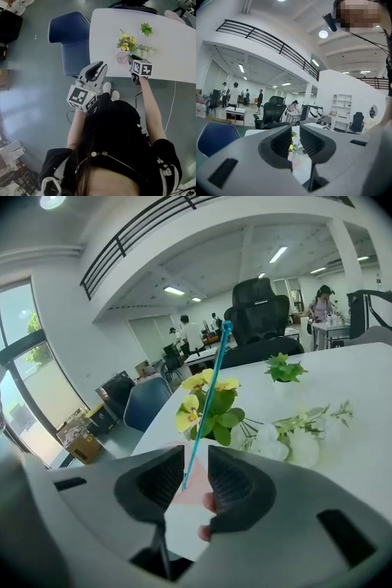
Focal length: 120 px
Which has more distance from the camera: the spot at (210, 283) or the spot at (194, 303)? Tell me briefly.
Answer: The farther one is the spot at (194, 303).
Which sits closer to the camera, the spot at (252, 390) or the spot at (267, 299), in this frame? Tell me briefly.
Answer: The spot at (252, 390) is nearer the lens.
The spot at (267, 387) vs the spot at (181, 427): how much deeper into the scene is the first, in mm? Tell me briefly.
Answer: I'd say 145 millimetres.
